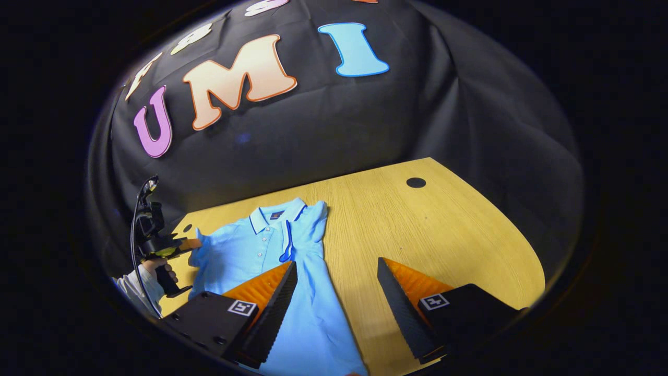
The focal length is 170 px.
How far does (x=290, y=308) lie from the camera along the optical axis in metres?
0.198

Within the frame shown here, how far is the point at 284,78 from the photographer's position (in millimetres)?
344

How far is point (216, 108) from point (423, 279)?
1.972ft

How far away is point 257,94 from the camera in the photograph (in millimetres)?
356

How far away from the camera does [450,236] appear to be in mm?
251

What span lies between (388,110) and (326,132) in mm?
212

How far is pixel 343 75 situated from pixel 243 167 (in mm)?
446

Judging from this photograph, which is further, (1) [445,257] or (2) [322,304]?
(1) [445,257]

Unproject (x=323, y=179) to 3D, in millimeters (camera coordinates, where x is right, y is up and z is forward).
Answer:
(-34, 46, 551)

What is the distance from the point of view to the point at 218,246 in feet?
1.119

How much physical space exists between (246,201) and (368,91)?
22.39 inches

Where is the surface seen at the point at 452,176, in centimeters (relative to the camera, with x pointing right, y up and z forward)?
(35.8, 5.4, 41.1)

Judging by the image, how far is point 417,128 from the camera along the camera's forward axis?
0.489 m

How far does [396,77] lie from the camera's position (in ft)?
1.230

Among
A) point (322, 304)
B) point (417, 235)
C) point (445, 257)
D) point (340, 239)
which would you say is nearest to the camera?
point (322, 304)

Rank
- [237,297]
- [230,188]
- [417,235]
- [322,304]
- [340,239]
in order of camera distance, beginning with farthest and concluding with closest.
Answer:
[230,188]
[340,239]
[417,235]
[322,304]
[237,297]

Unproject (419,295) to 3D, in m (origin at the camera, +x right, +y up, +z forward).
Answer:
(0.053, -0.072, 0.074)

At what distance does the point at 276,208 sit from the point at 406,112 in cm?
52.8

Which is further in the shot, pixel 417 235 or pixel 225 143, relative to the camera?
pixel 225 143

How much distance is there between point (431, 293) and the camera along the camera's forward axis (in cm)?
7.3

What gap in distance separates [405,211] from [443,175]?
0.218 meters

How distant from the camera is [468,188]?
34.4cm

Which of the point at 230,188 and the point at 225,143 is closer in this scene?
the point at 225,143
